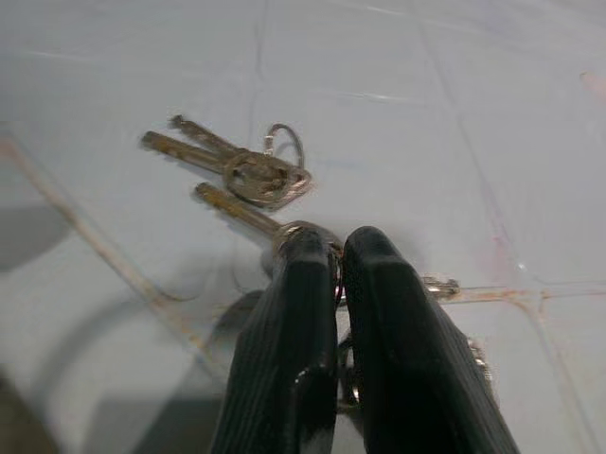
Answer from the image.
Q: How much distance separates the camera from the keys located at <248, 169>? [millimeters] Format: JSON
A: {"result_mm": 136}
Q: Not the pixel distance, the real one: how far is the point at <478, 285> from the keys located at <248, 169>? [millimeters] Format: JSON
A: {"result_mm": 90}
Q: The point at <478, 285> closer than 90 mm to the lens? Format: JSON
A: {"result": false}
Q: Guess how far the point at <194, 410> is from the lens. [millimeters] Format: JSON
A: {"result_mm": 90}
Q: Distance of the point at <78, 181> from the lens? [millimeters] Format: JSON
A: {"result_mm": 121}
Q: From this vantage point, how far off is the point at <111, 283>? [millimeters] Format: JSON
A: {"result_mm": 103}
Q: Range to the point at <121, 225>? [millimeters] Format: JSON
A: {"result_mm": 115}
